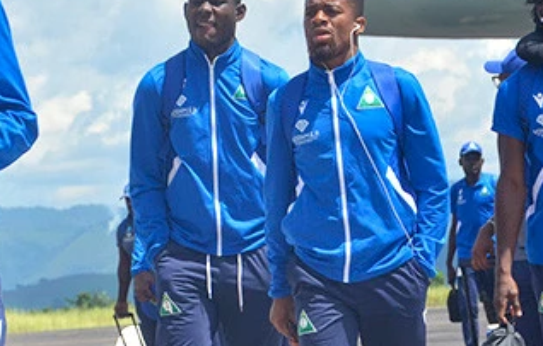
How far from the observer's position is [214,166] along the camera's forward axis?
9.02 meters

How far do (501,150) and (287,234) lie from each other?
44.5 inches

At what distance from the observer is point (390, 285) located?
26.5 ft

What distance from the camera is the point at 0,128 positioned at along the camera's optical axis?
566 cm

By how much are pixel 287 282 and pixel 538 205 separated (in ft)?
3.67

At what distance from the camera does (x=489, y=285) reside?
18.0m

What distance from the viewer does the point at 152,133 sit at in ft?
30.1

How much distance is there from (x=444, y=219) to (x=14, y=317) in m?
45.4

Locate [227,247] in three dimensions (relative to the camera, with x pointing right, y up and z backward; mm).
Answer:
(-183, -316, -8891)

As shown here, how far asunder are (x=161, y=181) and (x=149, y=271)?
442 millimetres

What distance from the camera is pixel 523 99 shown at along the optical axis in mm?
8815

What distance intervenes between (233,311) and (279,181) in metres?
0.82

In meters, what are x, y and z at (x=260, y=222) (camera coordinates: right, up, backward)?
(-0.05, -0.21, -9.01)

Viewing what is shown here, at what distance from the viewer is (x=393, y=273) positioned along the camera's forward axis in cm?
808

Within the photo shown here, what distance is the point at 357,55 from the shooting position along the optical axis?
8370mm

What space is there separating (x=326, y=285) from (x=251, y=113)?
1302 millimetres

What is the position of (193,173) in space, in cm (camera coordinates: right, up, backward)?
(-33, 0, -900)

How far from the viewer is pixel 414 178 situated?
8289 mm
